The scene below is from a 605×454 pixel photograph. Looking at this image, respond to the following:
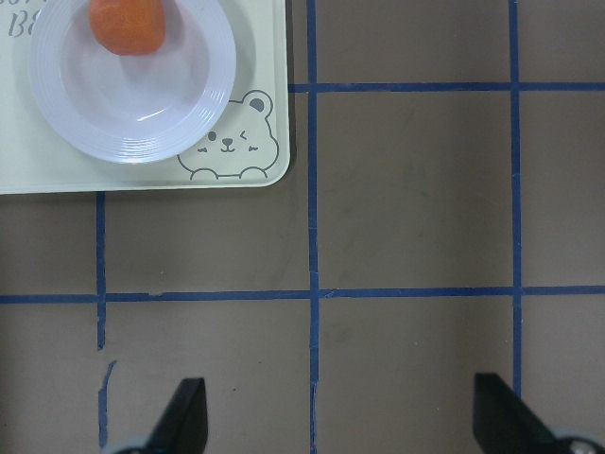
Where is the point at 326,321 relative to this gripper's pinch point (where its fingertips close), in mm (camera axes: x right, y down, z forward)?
(14, 52, 353)

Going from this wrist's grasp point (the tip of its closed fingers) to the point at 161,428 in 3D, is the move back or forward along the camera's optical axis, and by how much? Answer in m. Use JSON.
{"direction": "back", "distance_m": 0.046}

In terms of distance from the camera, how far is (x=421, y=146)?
1.676ft

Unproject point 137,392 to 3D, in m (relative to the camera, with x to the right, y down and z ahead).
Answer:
(-0.192, 0.190, 0.505)

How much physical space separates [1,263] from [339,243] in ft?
1.28

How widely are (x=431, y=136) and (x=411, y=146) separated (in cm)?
2.6

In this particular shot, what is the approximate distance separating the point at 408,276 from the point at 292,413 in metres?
0.21

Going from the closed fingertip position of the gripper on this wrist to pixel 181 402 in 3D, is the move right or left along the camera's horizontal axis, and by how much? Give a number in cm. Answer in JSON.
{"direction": "left", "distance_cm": 4.8}

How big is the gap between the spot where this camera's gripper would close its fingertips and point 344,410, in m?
0.39

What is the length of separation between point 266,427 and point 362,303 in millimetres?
184

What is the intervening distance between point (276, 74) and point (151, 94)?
144 mm

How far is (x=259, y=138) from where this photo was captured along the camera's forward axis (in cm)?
50.6

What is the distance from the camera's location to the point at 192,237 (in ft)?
1.67

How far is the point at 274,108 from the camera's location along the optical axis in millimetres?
505

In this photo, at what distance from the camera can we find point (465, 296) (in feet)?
1.69

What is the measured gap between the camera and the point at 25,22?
49.7cm

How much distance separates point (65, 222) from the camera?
0.50 meters

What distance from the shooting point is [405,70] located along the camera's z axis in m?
0.51

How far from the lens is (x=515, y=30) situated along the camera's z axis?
0.51m

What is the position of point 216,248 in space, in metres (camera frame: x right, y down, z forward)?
(-0.102, 0.025, 0.508)

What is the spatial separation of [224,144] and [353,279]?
0.22 meters

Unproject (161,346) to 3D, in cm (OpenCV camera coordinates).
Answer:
(-16.5, 13.8, 50.6)
